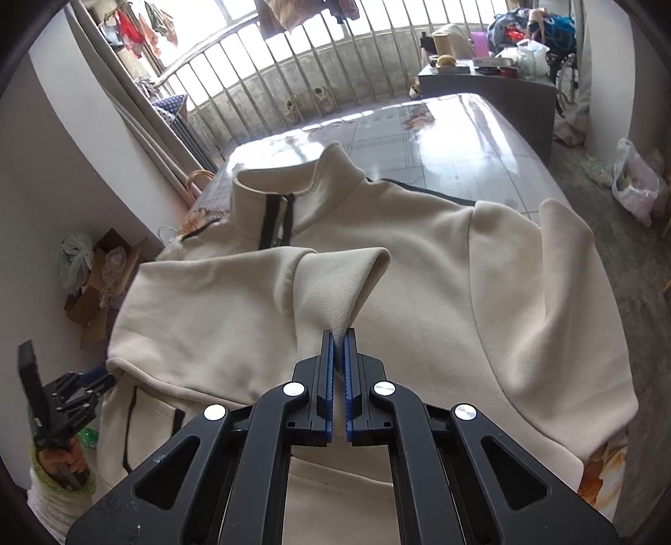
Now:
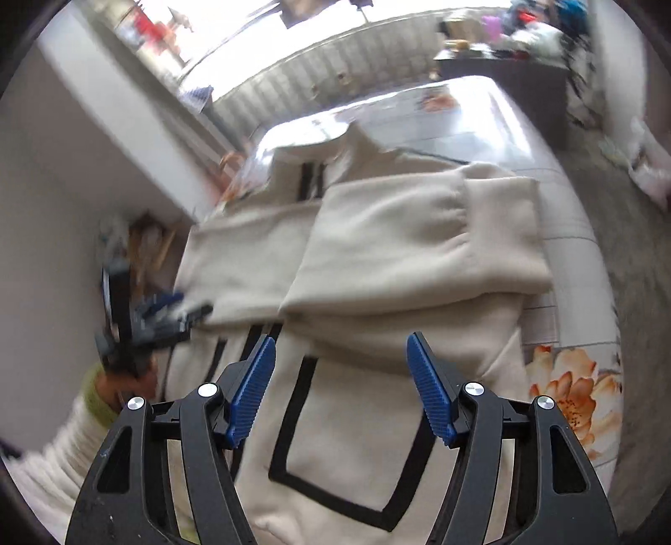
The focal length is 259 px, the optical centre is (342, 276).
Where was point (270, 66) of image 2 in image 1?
[246, 78]
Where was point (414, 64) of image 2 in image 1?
[393, 80]
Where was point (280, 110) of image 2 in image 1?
[253, 124]
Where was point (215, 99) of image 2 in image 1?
[190, 109]
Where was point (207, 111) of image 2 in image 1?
[181, 121]
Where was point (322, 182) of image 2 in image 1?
[291, 220]
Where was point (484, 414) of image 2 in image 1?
on the gripper
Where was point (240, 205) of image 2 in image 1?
[198, 239]
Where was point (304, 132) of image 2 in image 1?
[277, 150]
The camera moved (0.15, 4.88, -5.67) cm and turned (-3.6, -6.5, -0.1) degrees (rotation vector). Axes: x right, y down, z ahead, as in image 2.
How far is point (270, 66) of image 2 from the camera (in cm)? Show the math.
Same point in image 1: (246, 78)
Lens distortion: too large to triangulate
Depth ≈ 145.5 cm
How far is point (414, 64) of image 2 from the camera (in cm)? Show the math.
Same point in image 1: (393, 80)
Lens distortion: too large to triangulate
Depth ≈ 142.1 cm
